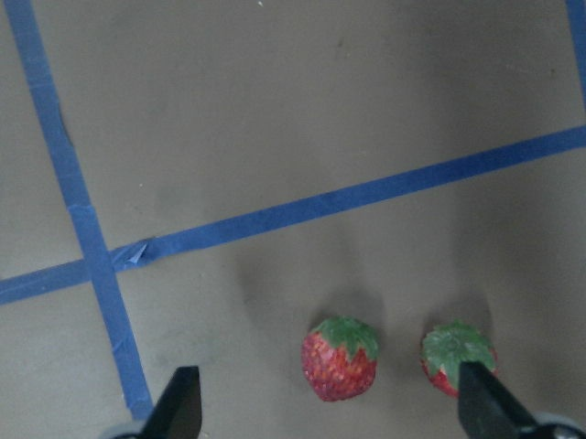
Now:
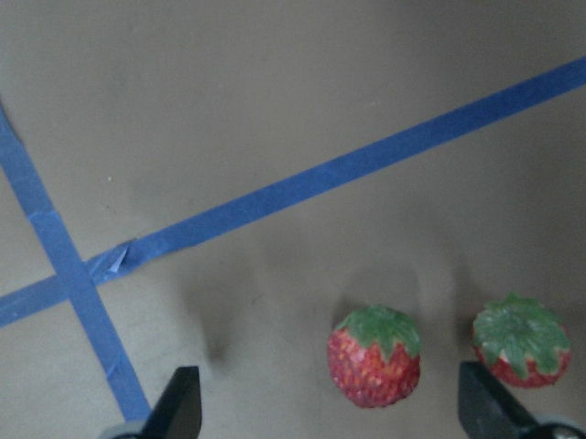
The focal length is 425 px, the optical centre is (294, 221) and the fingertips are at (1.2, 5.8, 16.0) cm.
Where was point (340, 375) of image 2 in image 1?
[311, 369]
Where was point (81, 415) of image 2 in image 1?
[85, 381]
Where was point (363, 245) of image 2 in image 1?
[341, 266]
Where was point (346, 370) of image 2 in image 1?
[316, 365]
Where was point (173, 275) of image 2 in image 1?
[182, 272]
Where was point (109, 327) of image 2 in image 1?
[121, 309]
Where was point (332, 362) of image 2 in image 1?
[305, 358]
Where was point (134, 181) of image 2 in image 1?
[160, 189]
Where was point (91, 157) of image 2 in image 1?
[128, 165]
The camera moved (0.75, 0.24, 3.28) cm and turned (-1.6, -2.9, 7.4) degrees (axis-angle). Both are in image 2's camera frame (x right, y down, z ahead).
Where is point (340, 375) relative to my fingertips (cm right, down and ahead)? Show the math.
Same point in image 1: (311, 369)
Lens distortion: small
Without the rotation = (311, 369) rotated by (1.6, 2.9, -7.4) degrees = (350, 352)
Parallax in y = 352 - 375 = -23 px
Pixels from centre = 352 - 221 = 131 px
Depth = (focal length * move down - pixels from centre * move ahead) / parallax = (425 * 0.24 - 131 * 3.28) / (-23) = (102 - 429.68) / (-23) = -327.68 / (-23) = 14.2 cm
Right of the camera = (x - centre x) * depth / focal length = (340 - 294) * 14.2 / 425 = 1.5 cm
Down from the camera = (y - centre y) * depth / focal length = (375 - 221) * 14.2 / 425 = 5.1 cm
Offset = (right, down, depth) - fingertips = (1.5, 5.1, 14.2) - (1.2, 5.8, 16.0) = (0.3, -0.7, -1.8) cm
Between the fingers? yes
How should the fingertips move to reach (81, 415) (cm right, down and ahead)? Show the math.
Same point in image 1: (85, 381)
Lens distortion: small
Without the rotation = (85, 381) rotated by (1.6, 2.9, -7.4) degrees = (134, 388)
Parallax in x = 134 - 81 = 53 px
Pixels from centre = 134 - 294 = -160 px
Depth = (focal length * move right - pixels from centre * move ahead) / parallax = (425 * 0.75 - (-160) * 3.28) / 53 = (318.75 - (-524.8)) / 53 = 843.55 / 53 = 15.9 cm
Right of the camera = (x - centre x) * depth / focal length = (81 - 294) * 15.9 / 425 = -8.0 cm
Down from the camera = (y - centre y) * depth / focal length = (415 - 221) * 15.9 / 425 = 7.3 cm
Offset = (right, down, depth) - fingertips = (-8.0, 7.3, 15.9) - (1.2, 5.8, 16.0) = (-9.2, 1.5, -0.1) cm
Between the fingers? no
